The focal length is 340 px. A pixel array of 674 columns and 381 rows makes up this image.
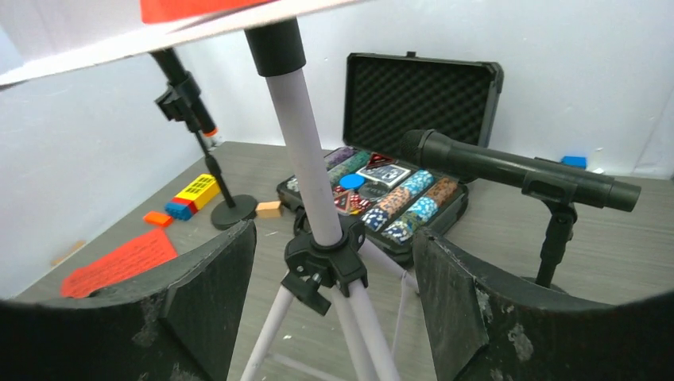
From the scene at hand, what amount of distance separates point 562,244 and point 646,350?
37.9 cm

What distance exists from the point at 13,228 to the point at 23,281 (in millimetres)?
124

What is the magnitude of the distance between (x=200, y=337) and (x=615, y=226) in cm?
67.2

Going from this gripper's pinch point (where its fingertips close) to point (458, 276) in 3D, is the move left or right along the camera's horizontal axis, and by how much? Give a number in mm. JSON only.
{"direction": "right", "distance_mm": 35}

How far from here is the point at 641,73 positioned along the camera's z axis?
572mm

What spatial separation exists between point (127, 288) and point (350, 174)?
642mm

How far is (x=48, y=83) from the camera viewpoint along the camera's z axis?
2.463 feet

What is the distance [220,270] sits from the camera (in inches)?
4.16

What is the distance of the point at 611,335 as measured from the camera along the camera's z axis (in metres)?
0.045

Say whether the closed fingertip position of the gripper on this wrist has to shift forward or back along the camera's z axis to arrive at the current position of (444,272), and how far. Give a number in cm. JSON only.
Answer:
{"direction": "back", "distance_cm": 4.6}

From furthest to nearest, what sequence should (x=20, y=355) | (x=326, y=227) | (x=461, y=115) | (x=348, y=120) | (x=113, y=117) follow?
(x=113, y=117) → (x=348, y=120) → (x=461, y=115) → (x=326, y=227) → (x=20, y=355)

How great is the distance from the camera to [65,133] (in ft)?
2.598

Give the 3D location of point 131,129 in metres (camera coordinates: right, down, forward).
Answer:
(-0.562, -0.168, 0.925)

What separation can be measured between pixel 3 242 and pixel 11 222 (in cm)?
4.3

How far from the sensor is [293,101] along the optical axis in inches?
6.79

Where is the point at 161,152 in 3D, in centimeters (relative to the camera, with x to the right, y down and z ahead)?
(-52.7, -11.6, 101.7)

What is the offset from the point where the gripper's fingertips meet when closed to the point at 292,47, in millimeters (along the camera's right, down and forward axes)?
(-19, -84, 11)

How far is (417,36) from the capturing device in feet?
2.282

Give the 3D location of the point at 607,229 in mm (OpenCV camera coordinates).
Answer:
(437, 62, 553)

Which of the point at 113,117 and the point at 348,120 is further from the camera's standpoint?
the point at 113,117

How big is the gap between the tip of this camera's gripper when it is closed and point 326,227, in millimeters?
72

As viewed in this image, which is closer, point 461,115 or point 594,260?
point 594,260

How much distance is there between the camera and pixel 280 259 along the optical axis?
24.87 inches

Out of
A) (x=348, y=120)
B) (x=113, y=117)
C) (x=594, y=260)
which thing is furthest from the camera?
(x=113, y=117)

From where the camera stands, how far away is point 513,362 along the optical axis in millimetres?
65

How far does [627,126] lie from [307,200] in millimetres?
696

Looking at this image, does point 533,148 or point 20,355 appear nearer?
point 20,355
